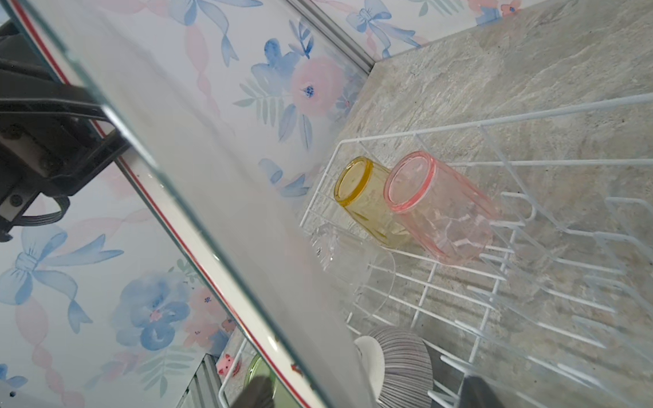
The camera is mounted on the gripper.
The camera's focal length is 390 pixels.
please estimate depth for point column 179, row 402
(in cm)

86.6

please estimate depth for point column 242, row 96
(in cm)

84.4

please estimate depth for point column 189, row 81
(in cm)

79.8

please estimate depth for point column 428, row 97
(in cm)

62.1

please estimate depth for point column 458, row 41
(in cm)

62.3

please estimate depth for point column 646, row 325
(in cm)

25.2

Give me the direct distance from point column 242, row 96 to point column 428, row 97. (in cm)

41.9

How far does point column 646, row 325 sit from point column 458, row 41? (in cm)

50.4

